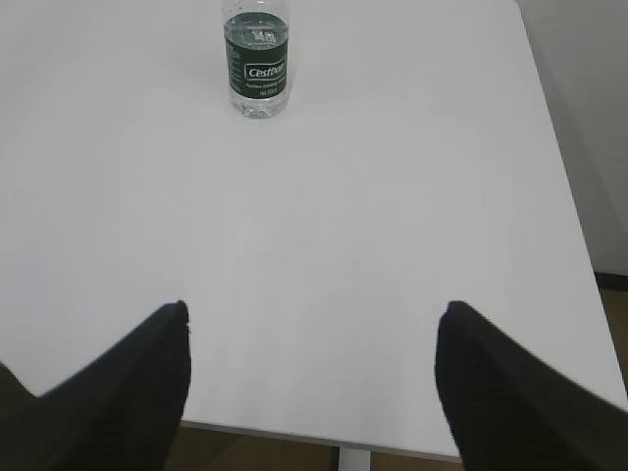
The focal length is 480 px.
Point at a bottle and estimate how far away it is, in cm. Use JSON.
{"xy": [256, 24], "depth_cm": 41.1}
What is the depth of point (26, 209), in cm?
40.2
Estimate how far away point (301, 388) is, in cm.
33.1
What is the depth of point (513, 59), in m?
0.58
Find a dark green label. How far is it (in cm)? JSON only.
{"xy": [258, 73], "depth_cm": 44.3}
